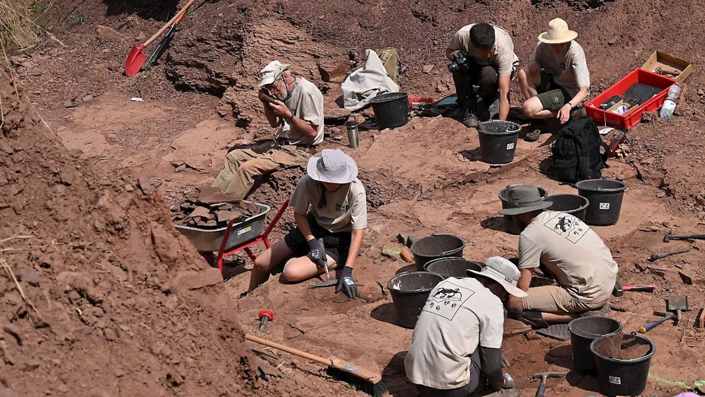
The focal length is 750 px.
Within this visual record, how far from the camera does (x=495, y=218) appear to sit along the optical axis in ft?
24.7

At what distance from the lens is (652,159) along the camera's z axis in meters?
8.08

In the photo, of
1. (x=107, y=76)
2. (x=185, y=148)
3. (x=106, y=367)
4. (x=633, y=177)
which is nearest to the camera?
(x=106, y=367)

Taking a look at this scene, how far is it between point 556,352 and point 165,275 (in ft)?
9.40

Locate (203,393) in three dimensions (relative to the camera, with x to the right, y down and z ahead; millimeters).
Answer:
(-723, 945, 3621)

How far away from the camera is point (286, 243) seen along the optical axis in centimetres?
668

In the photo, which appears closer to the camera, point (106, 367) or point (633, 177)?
point (106, 367)

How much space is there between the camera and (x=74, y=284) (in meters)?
3.46

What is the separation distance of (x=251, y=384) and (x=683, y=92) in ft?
22.4

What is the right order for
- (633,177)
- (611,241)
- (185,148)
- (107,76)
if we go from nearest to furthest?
1. (611,241)
2. (633,177)
3. (185,148)
4. (107,76)

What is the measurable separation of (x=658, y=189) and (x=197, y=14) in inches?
336

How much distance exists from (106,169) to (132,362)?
287 inches

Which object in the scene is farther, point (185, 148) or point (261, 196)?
point (185, 148)

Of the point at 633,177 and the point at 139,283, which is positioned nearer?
the point at 139,283

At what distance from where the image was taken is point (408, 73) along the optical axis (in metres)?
11.0

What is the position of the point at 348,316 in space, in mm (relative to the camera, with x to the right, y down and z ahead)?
(-28, 932, 5910)

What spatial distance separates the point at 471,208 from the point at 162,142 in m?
5.14

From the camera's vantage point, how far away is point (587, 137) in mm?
7688

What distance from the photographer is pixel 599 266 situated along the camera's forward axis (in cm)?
541

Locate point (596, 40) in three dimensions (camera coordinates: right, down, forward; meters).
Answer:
(3.30, -2.13, 10.08)

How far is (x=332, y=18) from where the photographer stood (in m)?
12.0

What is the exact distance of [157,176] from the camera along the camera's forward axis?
9.74 meters

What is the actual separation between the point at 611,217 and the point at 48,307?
5364mm
